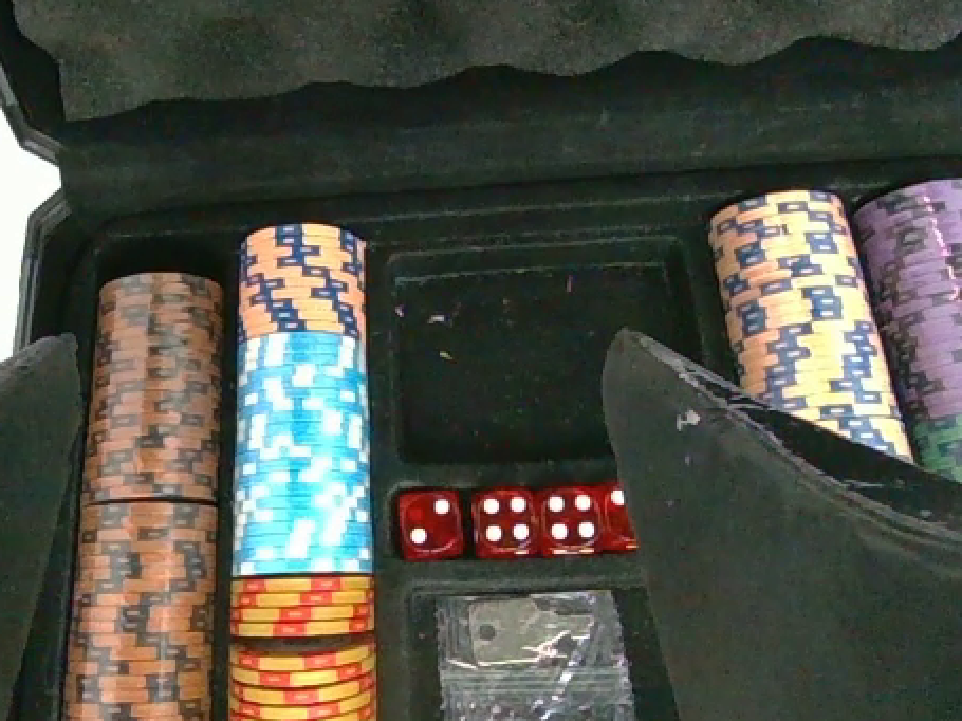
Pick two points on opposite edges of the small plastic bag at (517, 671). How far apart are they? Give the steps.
Actual size ≈ 5.4 cm
Edges: (439, 676), (629, 666)
Size in pixels = √((629 − 439)² + (676 − 666)²) = 190 px
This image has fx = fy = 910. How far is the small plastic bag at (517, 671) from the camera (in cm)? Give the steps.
Distance = focal length × actual size ÷ size in pixels = 910 × 5.4 ÷ 190 = 25.9 cm
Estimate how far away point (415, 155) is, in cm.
27.8
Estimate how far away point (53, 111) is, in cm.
28.4
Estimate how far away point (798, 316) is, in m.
0.25
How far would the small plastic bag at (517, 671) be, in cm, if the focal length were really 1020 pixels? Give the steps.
Distance = focal length × actual size ÷ size in pixels = 1020 × 5.4 ÷ 190 = 29.0 cm
